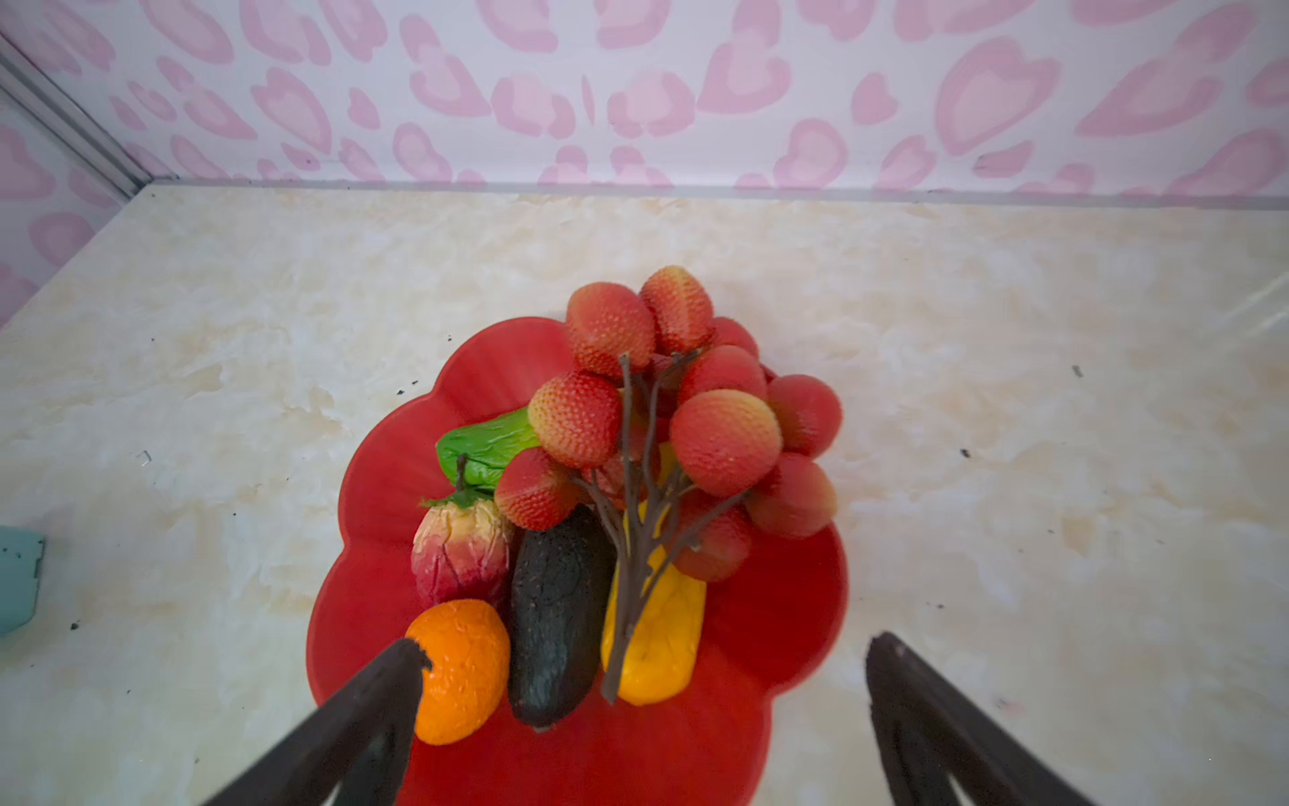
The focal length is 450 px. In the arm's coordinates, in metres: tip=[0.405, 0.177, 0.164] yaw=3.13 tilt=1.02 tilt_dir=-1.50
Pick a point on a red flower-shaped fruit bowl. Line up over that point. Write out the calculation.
Red flower-shaped fruit bowl: pixel (677, 751)
Where the gripper would land: (672, 680)
Offset right in the image ≈ 0.001 m
Offset up in the image ≈ -0.024 m
Image right, in the arm's axes = (cos(yaw), sin(yaw)) = (cos(3.13), sin(3.13)) = (-1.000, 0.012)
Image up, in the arm's axes = (-sin(yaw), cos(yaw)) = (-0.012, -1.000)
Move = offset right × image right + offset up × image up = 0.001 × (-1.000, 0.012) + (-0.024) × (-0.012, -1.000) = (-0.001, 0.024) m
Target = tip + move = (0.405, 0.177) + (-0.001, 0.024) = (0.404, 0.201) m
Distance to move = √((-0.001)² + 0.024²) = 0.024 m
Lined up before the move (within 0.02 m)? 0.024 ≥ 0.02, so no
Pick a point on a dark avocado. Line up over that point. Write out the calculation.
Dark avocado: pixel (566, 561)
Where the gripper would land: (672, 680)
Offset right in the image ≈ -0.047 m
Offset up in the image ≈ 0.045 m
Image right, in the arm's axes = (cos(yaw), sin(yaw)) = (cos(3.13), sin(3.13)) = (-1.000, 0.012)
Image up, in the arm's axes = (-sin(yaw), cos(yaw)) = (-0.012, -1.000)
Move = offset right × image right + offset up × image up = -0.047 × (-1.000, 0.012) + 0.045 × (-0.012, -1.000) = (0.046, -0.046) m
Target = tip + move = (0.405, 0.177) + (0.046, -0.046) = (0.451, 0.131) m
Distance to move = √(0.046² + (-0.046)²) = 0.065 m
Lined up before the move (within 0.02 m)? 0.065 ≥ 0.02, so no
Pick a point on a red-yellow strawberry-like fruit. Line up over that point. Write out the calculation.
Red-yellow strawberry-like fruit: pixel (727, 440)
Where the gripper would land: (672, 680)
Offset right in the image ≈ 0.028 m
Offset up in the image ≈ 0.066 m
Image right, in the arm's axes = (cos(yaw), sin(yaw)) = (cos(3.13), sin(3.13)) = (-1.000, 0.012)
Image up, in the arm's axes = (-sin(yaw), cos(yaw)) = (-0.012, -1.000)
Move = offset right × image right + offset up × image up = 0.028 × (-1.000, 0.012) + 0.066 × (-0.012, -1.000) = (-0.029, -0.066) m
Target = tip + move = (0.405, 0.177) + (-0.029, -0.066) = (0.376, 0.111) m
Distance to move = √((-0.029)² + (-0.066)²) = 0.072 m
Lined up before the move (within 0.02 m)? 0.072 ≥ 0.02, so no
